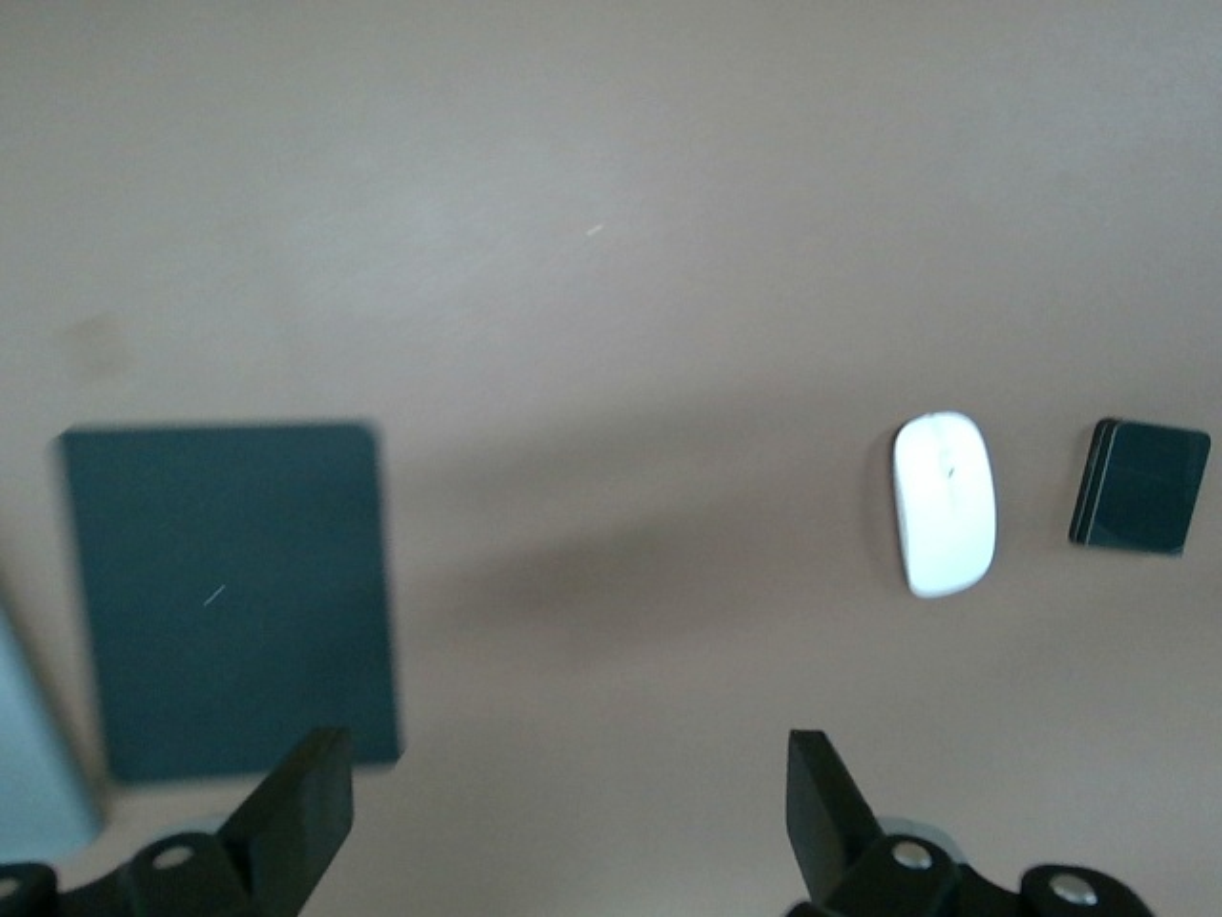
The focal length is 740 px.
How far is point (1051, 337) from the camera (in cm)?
45.8
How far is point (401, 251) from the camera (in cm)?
39.1
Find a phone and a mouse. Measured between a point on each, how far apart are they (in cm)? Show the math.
Phone: pixel (1138, 486), depth ≈ 47.7 cm
Mouse: pixel (946, 503), depth ≈ 45.4 cm
Gap across the image ≈ 13.8 cm
Depth gap = 47.7 - 45.4 = 2.3 cm
Straight-line distance = √(gap across the image² + depth gap²) = √(13.8² + 2.3²) = 14.0 cm
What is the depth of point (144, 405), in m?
0.384
